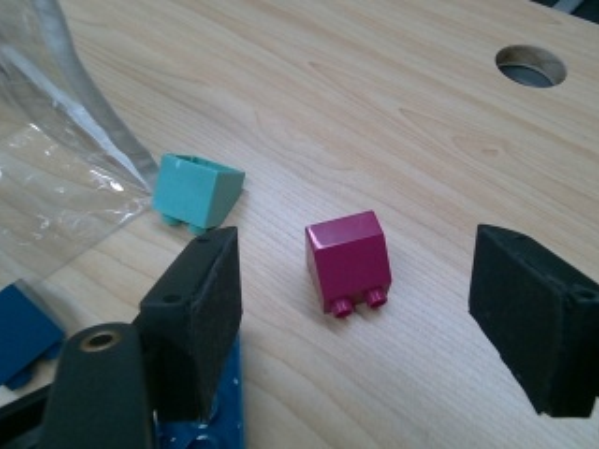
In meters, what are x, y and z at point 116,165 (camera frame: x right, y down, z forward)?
(-0.105, -0.034, 0.239)

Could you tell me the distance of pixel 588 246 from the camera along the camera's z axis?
0.656ft

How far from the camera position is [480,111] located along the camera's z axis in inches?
10.10

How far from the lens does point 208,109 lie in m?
0.264

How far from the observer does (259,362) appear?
17.5cm

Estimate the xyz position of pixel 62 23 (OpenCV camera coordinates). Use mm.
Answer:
(-79, -68, 140)

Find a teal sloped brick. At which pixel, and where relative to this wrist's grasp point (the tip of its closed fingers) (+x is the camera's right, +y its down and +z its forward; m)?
(197, 193), offset (-0.063, -0.021, 0.086)

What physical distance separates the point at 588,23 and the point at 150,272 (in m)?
0.370

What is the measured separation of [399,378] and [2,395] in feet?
0.536

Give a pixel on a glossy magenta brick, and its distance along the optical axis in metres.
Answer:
(350, 259), 0.172 metres

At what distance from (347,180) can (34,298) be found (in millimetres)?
158

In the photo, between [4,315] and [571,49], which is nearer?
[4,315]

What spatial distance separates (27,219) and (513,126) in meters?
0.286

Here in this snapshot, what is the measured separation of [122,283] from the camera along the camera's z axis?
0.198 metres

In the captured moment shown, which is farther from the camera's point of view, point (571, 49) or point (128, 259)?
point (571, 49)

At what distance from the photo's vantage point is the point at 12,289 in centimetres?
16.5

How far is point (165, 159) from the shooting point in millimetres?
200

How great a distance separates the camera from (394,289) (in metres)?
0.191

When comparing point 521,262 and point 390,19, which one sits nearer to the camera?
point 521,262
